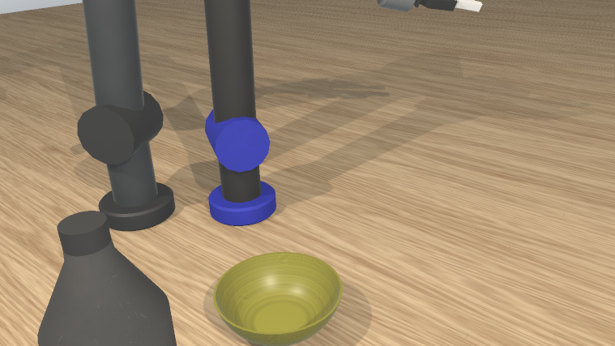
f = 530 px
<question>Estimate the camera's range to the bowl at (278, 297). No need to be exact.</question>
<answer>0.74 m</answer>
<question>How far off is pixel (271, 85) from whoever took this picture? No need to be exact.</question>
<answer>1.71 m</answer>
<question>What's the depth to pixel (102, 182)? No need to be exact.</question>
<answer>1.11 m</answer>
<question>What depth would a depth sensor at the camera report for pixel (73, 119)? No need to be exact.</question>
<answer>1.47 m</answer>
<question>What's the camera's distance to pixel (365, 232)? No need to be exact.</question>
<answer>0.90 m</answer>
<question>What's the range from the camera to pixel (171, 194)? No need to be exact.</question>
<answer>0.97 m</answer>
<question>Depth of pixel (303, 302) from the viewer? No need to be exact.</question>
<answer>0.73 m</answer>
<question>Where along the depth axis is pixel (116, 207), counting from the camera? No need to be exact.</question>
<answer>0.94 m</answer>
